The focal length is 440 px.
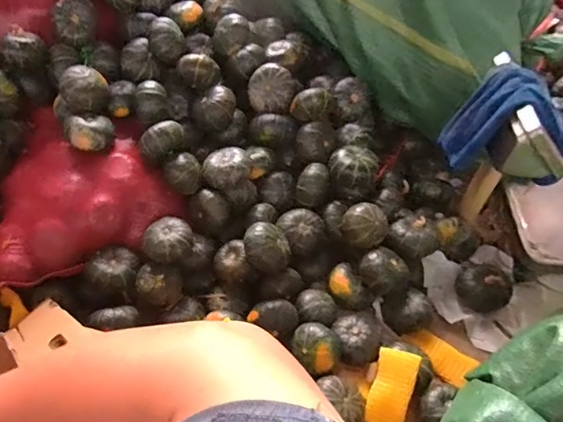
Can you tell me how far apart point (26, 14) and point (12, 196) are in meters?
0.40

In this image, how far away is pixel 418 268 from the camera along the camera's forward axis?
99.6cm

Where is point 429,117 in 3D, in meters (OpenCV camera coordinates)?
(0.324, -0.204, 1.099)

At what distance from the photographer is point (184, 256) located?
34.69 inches

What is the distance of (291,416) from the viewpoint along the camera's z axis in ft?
0.58

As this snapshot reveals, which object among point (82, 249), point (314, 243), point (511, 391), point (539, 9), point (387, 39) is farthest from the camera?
point (539, 9)

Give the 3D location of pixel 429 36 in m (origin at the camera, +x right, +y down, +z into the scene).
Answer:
(0.308, -0.370, 1.068)

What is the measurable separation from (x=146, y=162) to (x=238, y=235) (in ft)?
0.81

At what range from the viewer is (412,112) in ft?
3.64

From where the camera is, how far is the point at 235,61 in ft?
3.54

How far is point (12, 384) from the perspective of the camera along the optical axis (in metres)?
0.26

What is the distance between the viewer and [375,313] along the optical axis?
0.96 meters

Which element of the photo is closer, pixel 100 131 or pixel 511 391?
pixel 511 391

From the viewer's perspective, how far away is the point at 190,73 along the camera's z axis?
100.9 centimetres

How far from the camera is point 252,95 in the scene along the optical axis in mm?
1037

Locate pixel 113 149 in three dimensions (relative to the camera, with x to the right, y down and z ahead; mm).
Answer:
(-360, -130, 922)

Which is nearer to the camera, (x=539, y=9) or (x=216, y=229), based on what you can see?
(x=216, y=229)

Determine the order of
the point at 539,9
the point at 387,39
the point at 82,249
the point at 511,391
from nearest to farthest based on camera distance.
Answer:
the point at 511,391, the point at 82,249, the point at 387,39, the point at 539,9

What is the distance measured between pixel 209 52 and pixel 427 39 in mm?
488

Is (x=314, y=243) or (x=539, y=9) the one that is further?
(x=539, y=9)

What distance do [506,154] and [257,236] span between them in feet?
1.47

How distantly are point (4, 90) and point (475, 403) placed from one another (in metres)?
1.05

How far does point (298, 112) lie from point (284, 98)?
4.6cm
